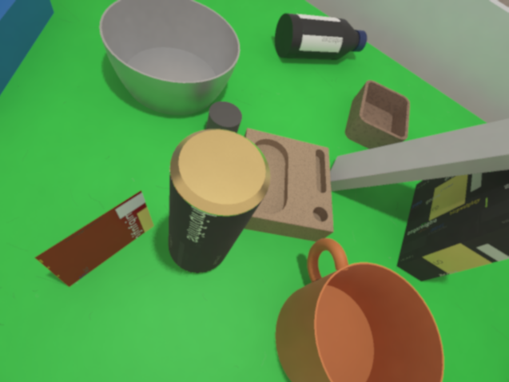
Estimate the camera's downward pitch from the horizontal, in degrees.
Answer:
Roughly 58°.
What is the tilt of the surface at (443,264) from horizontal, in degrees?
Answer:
Roughly 90°.
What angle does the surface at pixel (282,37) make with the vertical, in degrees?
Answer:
Roughly 0°.
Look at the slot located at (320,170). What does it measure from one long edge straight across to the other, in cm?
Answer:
Roughly 1.1 cm.
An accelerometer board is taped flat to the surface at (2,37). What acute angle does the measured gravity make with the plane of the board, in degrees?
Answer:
Roughly 0°.
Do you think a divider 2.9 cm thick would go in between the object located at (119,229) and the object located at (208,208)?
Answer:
No.
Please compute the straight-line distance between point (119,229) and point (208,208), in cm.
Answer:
Roughly 12.4 cm.
